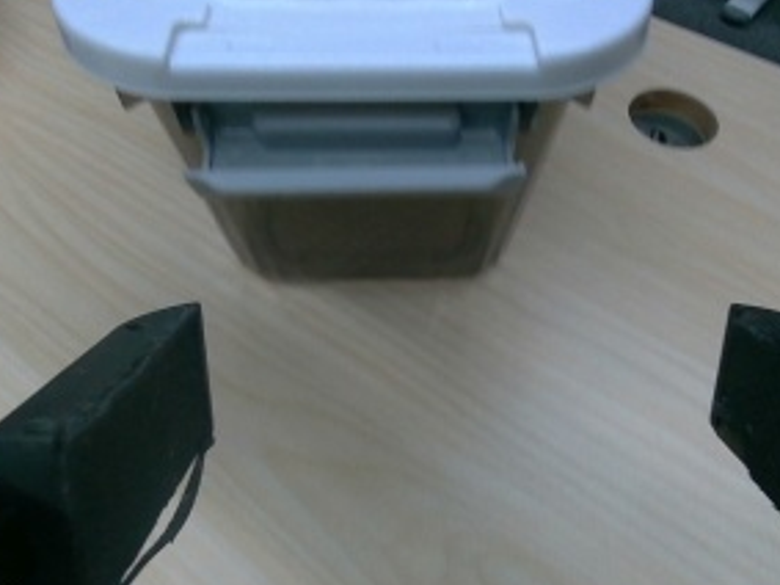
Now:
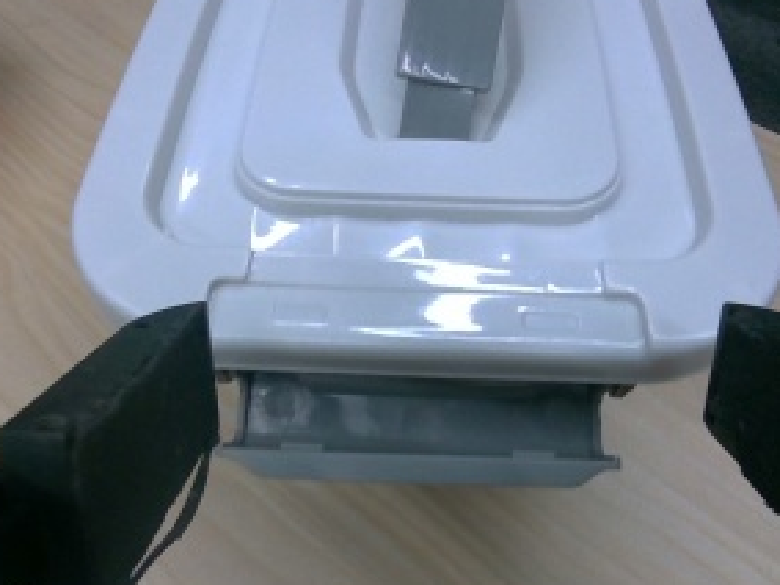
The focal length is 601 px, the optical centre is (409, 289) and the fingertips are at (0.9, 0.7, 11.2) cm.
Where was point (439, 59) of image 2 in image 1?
out of view
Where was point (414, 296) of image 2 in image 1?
[348, 36]
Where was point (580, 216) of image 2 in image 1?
out of view
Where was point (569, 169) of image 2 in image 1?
out of view
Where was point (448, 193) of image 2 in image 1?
out of view
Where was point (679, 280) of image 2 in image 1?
[565, 15]
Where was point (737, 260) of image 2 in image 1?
[612, 0]
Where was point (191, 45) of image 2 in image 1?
out of view
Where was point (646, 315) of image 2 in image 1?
[536, 39]
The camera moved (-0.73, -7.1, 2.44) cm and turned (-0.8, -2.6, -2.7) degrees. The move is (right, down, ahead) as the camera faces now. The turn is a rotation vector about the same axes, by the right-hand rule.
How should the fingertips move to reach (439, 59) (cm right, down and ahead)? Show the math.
Same point in image 1: out of view, so can't triangulate
Depth by eye ≈ 15.0 cm
Right of the camera = (x - centre x) × depth / focal length = (439 - 409) × 15.0 / 601 = 0.7 cm
Down from the camera = (y - centre y) × depth / focal length = (59 - 289) × 15.0 / 601 = -5.7 cm
Offset = (right, down, depth) - fingertips = (0.7, -5.7, 15.0) - (0.9, 0.7, 11.2) = (-0.2, -6.4, 3.8) cm
Between the fingers? no
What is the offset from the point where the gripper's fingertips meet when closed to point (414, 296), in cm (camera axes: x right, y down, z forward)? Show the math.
Same point in image 1: (348, 36)
Lens distortion: small
Corrected for the turn = (348, 36) rotated by (0.8, 2.6, 2.7) degrees = (387, 25)
Shift in y = 25 - 296 = -271 px
Pixels from centre = 25 - 289 = -264 px
Depth = (focal length × move down - pixels from centre × move ahead) / shift = (601 × (-7.1) - (-264) × 2.44) / (-271) = (-4267.1 - (-644.16)) / (-271) = -3622.94 / (-271) = 13.4 cm
Right of the camera = (x - centre x) × depth / focal length = (414 - 409) × 13.4 / 601 = 0.1 cm
Down from the camera = (y - centre y) × depth / focal length = (296 - 289) × 13.4 / 601 = 0.2 cm
Offset = (right, down, depth) - fingertips = (0.1, 0.2, 13.4) - (0.9, 0.7, 11.2) = (-0.8, -0.5, 2.2) cm
Between the fingers? no
